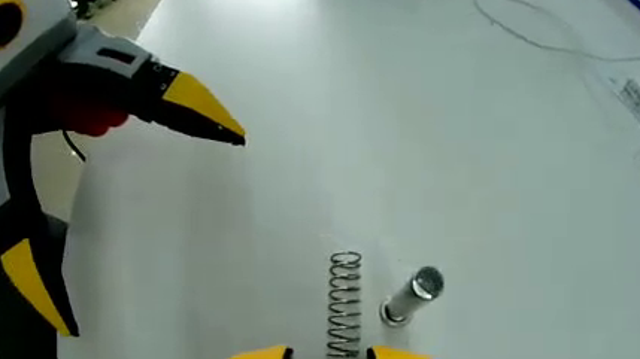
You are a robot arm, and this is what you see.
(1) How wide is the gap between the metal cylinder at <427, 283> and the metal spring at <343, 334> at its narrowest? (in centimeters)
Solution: 1.0
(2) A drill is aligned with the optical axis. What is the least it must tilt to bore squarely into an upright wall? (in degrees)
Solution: 57
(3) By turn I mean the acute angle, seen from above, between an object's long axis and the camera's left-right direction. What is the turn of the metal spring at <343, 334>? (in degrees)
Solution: 87
